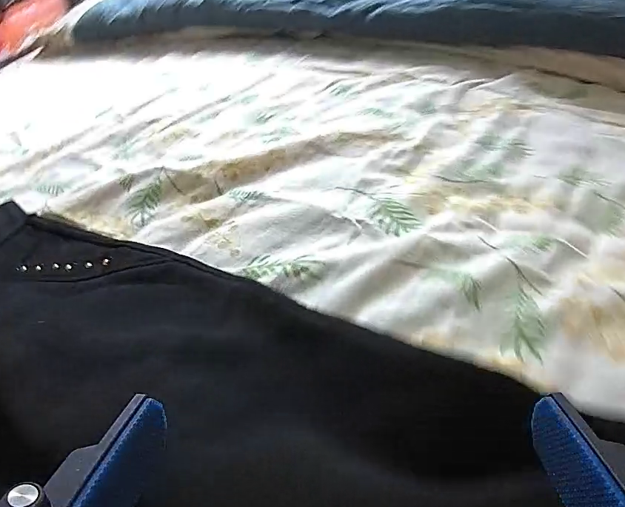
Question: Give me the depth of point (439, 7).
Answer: ~51.0 cm.

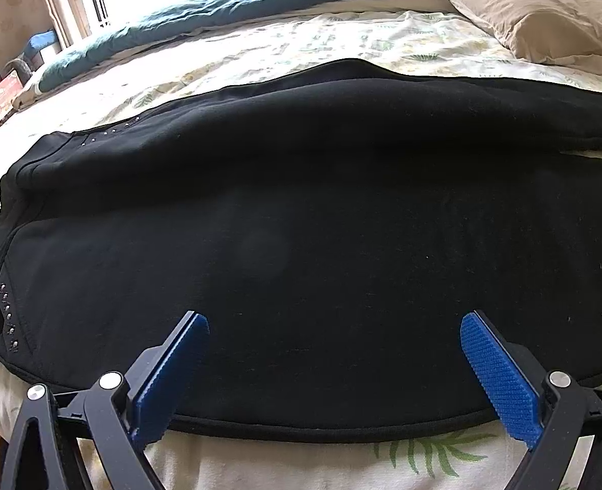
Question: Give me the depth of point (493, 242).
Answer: ~13.8 cm.

